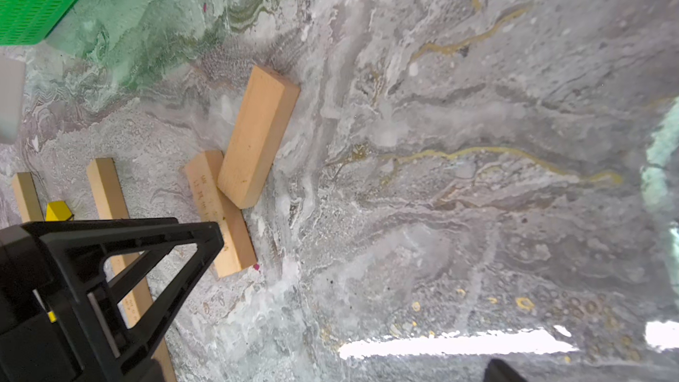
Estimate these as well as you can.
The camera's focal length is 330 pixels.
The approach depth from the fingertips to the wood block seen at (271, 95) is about 0.114 m.
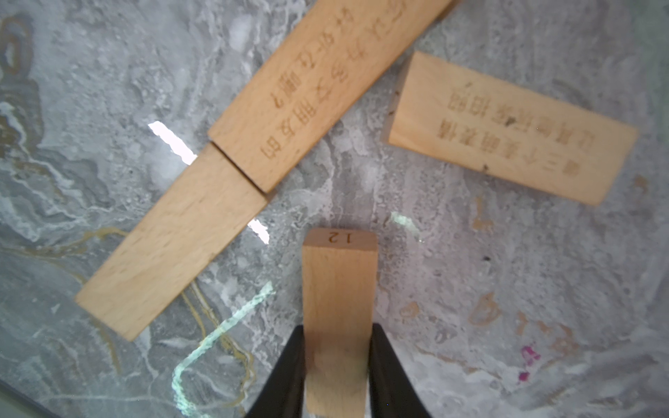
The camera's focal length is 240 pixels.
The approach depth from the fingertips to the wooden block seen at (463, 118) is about 0.011 m.
